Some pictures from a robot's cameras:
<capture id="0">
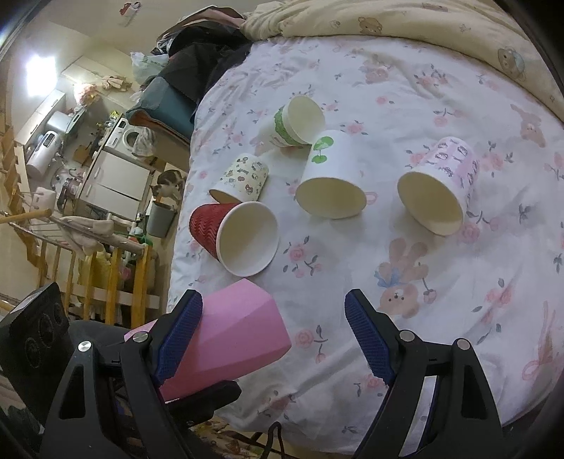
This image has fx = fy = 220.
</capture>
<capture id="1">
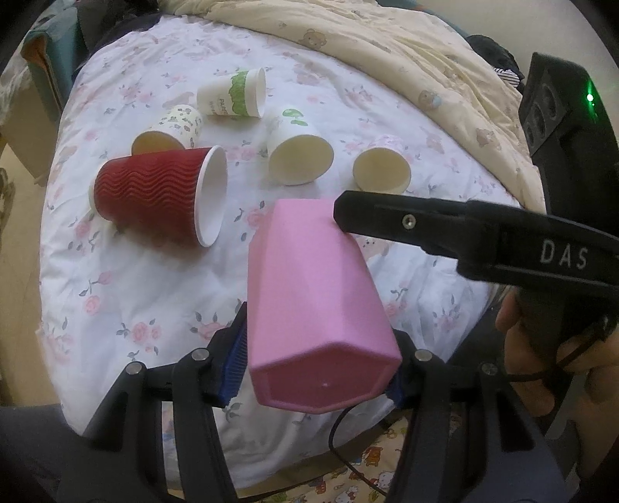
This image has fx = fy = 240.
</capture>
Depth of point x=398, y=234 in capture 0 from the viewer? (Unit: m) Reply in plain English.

Along the camera's viewing axis, point x=398, y=234 in capture 0 is 0.188 meters out.

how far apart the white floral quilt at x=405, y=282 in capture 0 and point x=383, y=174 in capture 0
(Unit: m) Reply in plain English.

Measured point to point, the white floral quilt at x=405, y=282 in capture 0 and point x=383, y=174 in capture 0 are 0.121 meters apart.

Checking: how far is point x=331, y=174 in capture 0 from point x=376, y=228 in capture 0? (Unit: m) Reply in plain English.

Taking depth into account, point x=331, y=174 in capture 0 and point x=376, y=228 in capture 0 are 0.075 meters apart.

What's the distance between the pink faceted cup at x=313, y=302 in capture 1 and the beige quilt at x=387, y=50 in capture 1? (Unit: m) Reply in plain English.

As the crow flies, the pink faceted cup at x=313, y=302 in capture 1 to the beige quilt at x=387, y=50 in capture 1 is 0.595 meters.

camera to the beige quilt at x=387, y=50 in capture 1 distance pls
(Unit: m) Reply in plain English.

The range from the camera to the beige quilt at x=387, y=50 in capture 1 is 0.390 meters.

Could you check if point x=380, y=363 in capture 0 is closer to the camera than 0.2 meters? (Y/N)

Y.

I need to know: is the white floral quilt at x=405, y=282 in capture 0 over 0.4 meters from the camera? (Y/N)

N.

